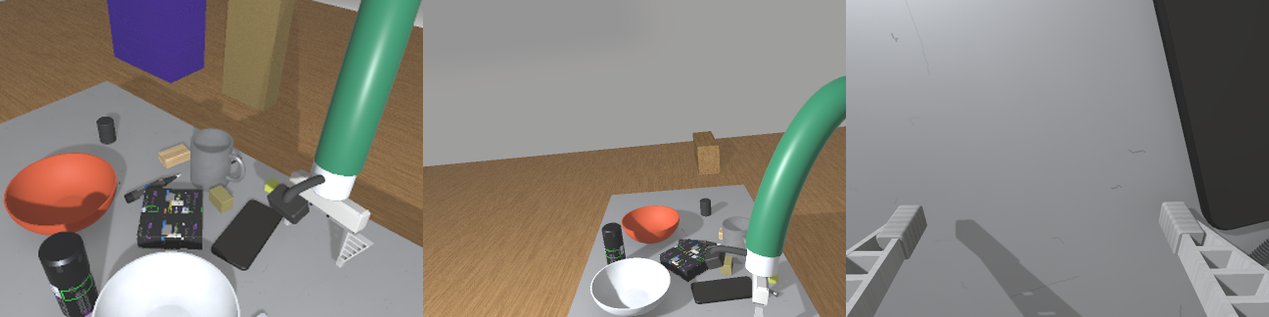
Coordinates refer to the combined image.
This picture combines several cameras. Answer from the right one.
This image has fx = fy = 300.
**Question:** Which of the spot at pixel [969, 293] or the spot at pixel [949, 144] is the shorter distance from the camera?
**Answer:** spot at pixel [949, 144]

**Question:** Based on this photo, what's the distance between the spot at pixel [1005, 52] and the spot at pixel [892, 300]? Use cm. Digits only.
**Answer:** 15.5

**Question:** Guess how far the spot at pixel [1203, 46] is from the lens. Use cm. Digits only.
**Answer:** 10.8

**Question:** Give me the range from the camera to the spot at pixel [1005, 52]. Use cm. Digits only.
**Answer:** 12.1

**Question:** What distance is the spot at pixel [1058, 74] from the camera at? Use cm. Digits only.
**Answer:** 12.2

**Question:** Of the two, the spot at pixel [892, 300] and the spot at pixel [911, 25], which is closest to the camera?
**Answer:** spot at pixel [911, 25]

